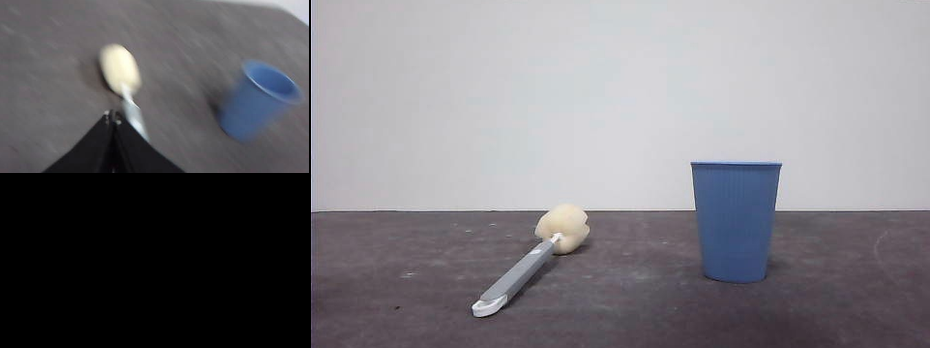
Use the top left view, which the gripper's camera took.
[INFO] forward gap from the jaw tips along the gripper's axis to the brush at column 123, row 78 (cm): 35
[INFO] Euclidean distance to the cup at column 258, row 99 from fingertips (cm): 38
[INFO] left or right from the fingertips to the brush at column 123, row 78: right
